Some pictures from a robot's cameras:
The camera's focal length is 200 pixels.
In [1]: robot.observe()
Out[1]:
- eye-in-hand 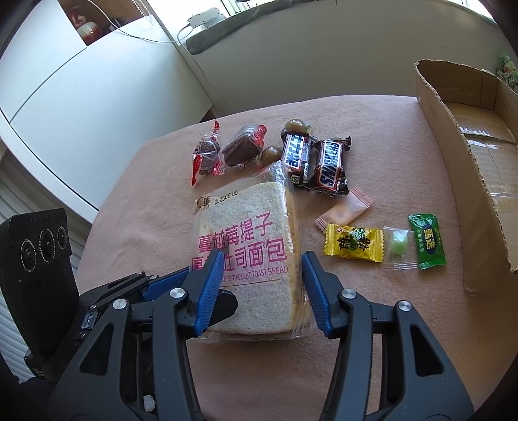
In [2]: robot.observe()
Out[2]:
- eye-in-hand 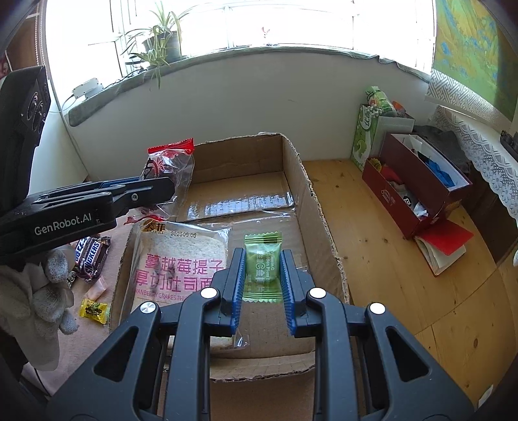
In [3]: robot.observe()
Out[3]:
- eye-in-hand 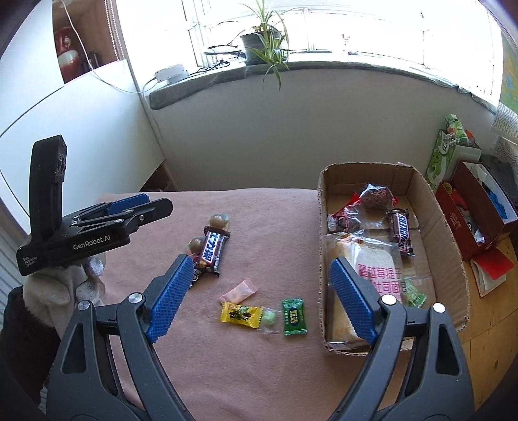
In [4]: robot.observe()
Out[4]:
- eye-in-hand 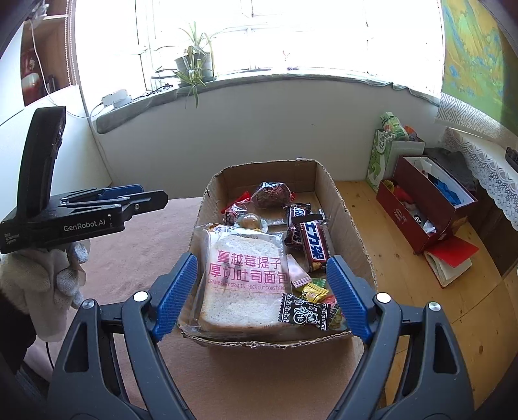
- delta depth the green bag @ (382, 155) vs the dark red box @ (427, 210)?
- 166 mm.
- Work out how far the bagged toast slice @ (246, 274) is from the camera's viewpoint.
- 175 mm.
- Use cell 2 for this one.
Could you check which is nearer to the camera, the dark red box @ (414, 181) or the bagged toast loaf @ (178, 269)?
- The bagged toast loaf.
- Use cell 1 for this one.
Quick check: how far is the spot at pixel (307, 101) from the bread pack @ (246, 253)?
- 258 mm.
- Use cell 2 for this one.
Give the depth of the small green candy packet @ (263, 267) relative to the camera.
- 112 mm.
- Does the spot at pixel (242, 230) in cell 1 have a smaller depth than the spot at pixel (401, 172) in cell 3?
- Yes.
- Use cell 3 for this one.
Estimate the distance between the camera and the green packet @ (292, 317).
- 201 mm.
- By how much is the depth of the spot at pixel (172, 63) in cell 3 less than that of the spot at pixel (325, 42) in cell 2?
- 198 mm.
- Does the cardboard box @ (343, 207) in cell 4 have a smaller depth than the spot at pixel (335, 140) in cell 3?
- Yes.
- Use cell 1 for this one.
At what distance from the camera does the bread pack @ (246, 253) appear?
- 115 mm.
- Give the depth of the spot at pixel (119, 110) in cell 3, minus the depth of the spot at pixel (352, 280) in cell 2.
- 126 mm.
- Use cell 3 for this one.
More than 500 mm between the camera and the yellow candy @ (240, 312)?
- No.
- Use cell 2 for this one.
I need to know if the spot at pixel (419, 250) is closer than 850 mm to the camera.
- Yes.
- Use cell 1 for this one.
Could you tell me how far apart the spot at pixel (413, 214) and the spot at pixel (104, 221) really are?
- 522 mm.
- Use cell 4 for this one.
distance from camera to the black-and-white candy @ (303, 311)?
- 153 mm.
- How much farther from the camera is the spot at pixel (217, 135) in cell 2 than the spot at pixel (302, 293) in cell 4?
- 461 mm.
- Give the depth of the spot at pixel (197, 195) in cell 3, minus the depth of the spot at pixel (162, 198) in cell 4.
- 218 mm.
